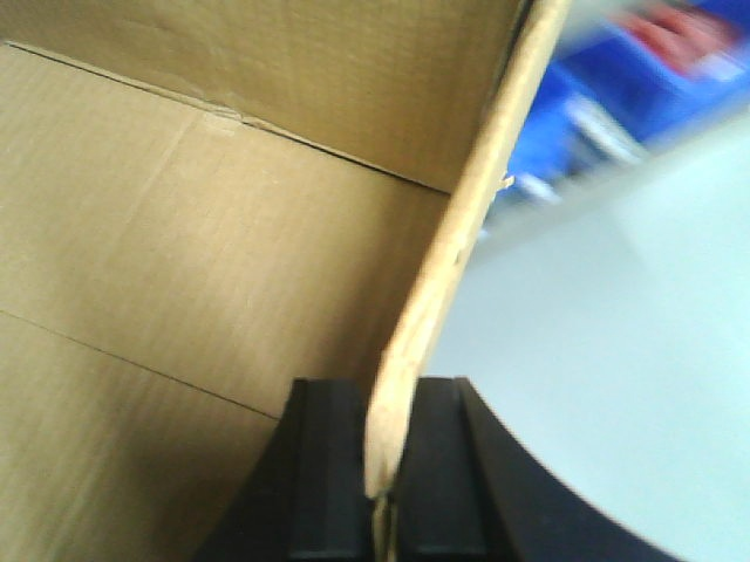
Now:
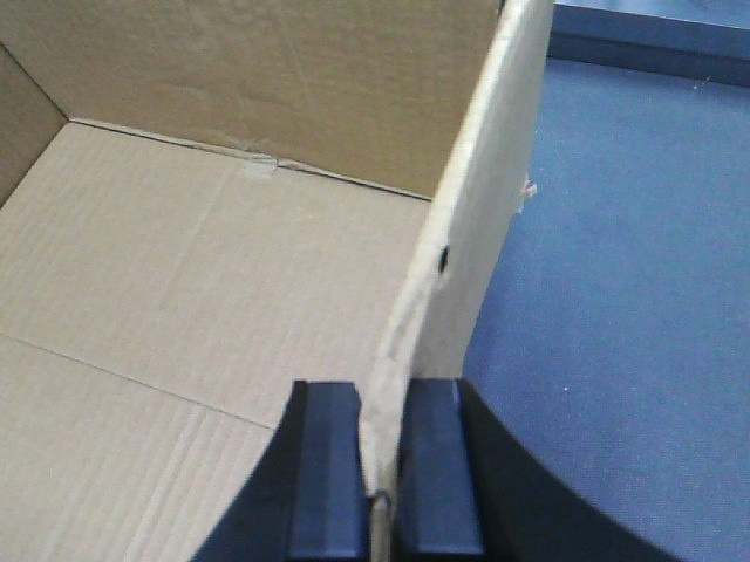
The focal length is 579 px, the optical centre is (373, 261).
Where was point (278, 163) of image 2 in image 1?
[242, 119]
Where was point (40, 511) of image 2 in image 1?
out of view
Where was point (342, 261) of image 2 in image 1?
[309, 242]
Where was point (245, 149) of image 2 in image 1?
[207, 100]
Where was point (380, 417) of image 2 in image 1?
moved
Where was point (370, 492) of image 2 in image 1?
moved
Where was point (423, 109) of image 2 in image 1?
[415, 87]
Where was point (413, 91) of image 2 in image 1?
[406, 66]
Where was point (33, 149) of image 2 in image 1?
out of view
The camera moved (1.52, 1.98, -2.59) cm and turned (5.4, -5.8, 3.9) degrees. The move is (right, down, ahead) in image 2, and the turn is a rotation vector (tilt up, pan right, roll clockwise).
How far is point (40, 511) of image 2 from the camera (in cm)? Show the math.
Same point in image 1: out of view, so can't triangulate
Estimated depth ≈ 27.9 cm
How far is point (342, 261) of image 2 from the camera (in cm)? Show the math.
Same point in image 1: (309, 242)
Lens distortion: small
With the camera's turn undone = (309, 242) rotated by (-5.4, 5.8, -3.9) degrees = (369, 299)
Shift in y = 299 - 261 = 38 px
Pixels from centre = 299 - 261 = 38 px
Depth = (focal length * move down - pixels from centre * move ahead) / shift = (579 * 1.98 - 38 * (-2.59)) / 38 = (1146.42 - (-98.42)) / 38 = 1244.84 / 38 = 32.8 cm
